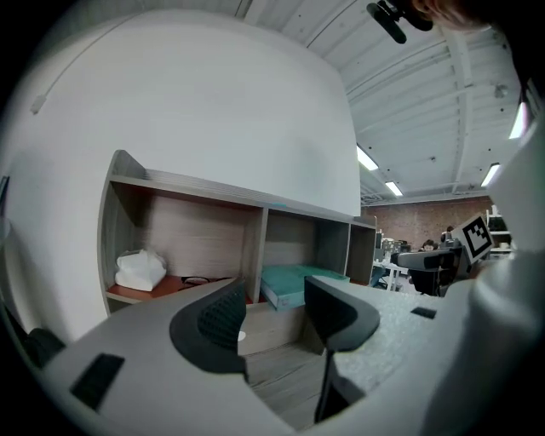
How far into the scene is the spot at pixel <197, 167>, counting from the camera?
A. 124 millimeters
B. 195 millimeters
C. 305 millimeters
C
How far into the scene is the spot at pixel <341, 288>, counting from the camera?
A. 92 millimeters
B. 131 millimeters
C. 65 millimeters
C
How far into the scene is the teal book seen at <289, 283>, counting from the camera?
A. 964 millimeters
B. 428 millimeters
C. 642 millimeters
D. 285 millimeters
D
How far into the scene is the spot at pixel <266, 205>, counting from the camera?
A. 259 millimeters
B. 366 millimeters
A
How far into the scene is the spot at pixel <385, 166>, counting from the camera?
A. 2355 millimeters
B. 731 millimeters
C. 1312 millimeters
A
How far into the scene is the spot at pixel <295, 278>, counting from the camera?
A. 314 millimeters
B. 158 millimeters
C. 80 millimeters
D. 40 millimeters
A
